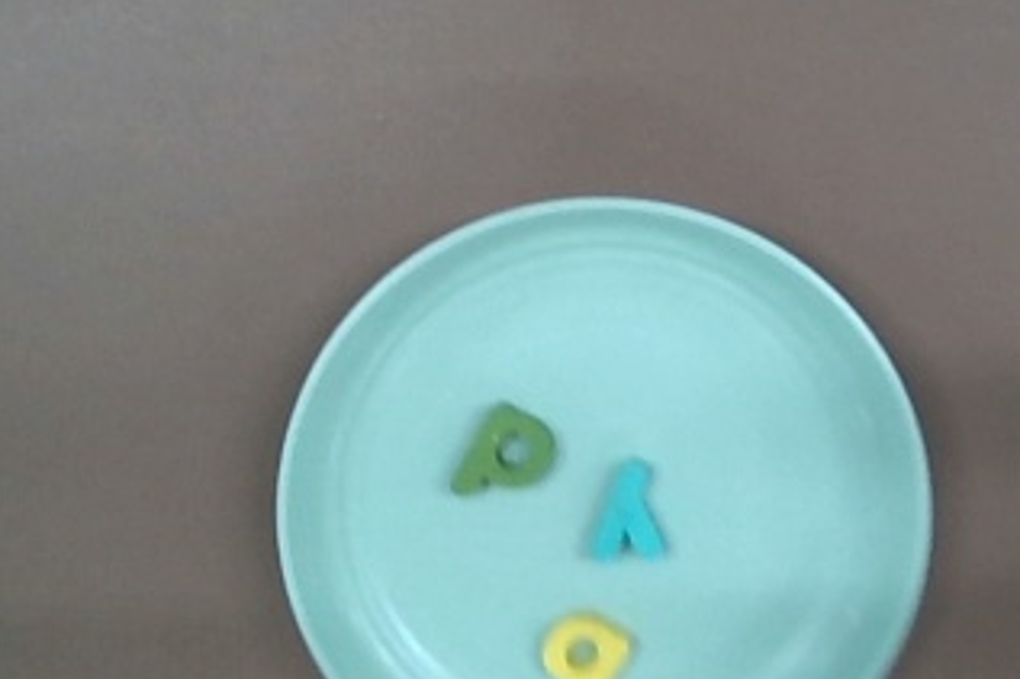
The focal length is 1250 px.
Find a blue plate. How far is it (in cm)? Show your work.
Pixel: (651, 329)
Endpoints: (278, 513), (928, 513)
Apparent size = 928 − 278 = 650 px
True size ≈ 19.8 cm
Depth = focal length × true size ÷ apparent size = 1250 × 19.8 ÷ 650 = 38.1 cm
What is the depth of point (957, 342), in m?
0.396
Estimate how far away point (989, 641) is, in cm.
41.5
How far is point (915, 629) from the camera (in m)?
0.414
